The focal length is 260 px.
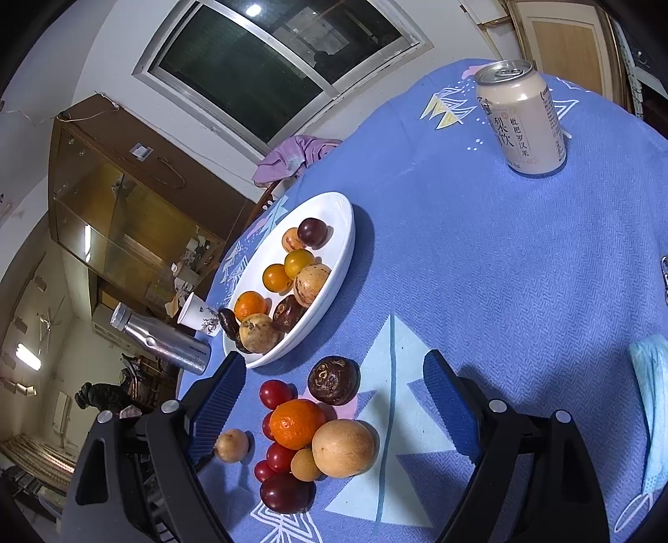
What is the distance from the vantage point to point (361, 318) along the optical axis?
0.226 meters

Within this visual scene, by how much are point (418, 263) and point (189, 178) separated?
55.83 inches

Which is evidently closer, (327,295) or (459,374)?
(459,374)

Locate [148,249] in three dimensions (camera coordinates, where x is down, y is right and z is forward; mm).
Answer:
(-244, -1306, 1437)

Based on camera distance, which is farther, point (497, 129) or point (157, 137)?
point (157, 137)

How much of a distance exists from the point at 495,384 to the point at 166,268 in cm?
200.6

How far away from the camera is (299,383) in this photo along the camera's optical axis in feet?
0.787

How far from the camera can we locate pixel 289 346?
0.232 metres

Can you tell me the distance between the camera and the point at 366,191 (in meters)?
0.332

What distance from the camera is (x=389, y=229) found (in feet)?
0.853

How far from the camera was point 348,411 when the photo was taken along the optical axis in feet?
0.605

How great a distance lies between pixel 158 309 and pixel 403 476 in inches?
88.01

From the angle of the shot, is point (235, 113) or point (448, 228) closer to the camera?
point (448, 228)

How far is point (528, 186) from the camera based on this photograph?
0.518 feet

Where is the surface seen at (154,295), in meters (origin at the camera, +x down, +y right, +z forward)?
(0.082, -1.469, 1.703)

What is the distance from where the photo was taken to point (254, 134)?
4.288 feet

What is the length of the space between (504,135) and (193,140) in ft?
5.152
